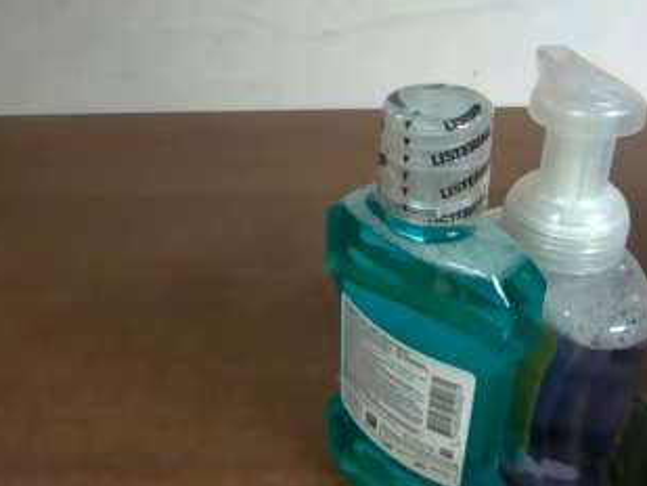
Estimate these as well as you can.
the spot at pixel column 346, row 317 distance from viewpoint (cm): 24.2
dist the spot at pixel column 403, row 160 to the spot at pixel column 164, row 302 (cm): 23.9
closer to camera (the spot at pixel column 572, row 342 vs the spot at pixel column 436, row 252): spot at pixel column 436, row 252
